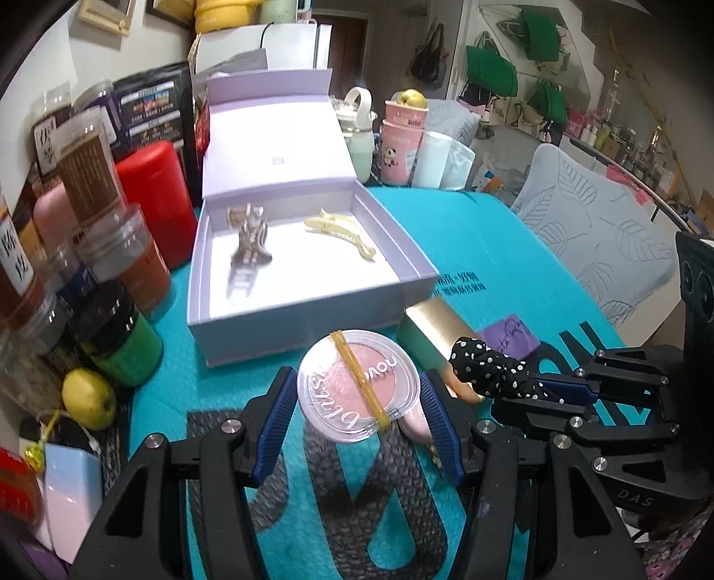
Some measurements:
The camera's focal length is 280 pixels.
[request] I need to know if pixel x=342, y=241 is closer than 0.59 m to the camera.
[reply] yep
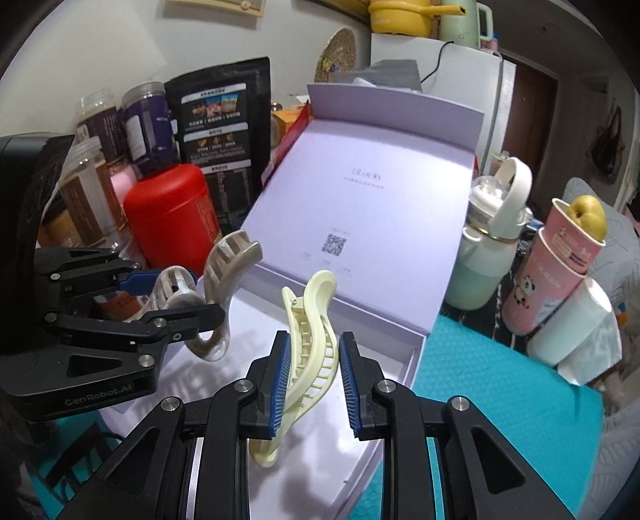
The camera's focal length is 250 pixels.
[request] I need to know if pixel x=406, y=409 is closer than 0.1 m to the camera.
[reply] yep
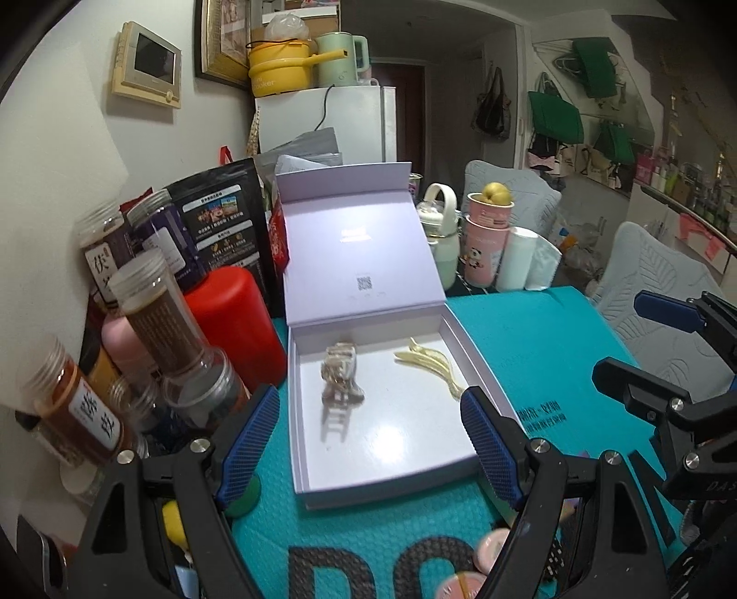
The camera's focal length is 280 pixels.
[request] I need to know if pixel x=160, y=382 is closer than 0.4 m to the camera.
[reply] yep
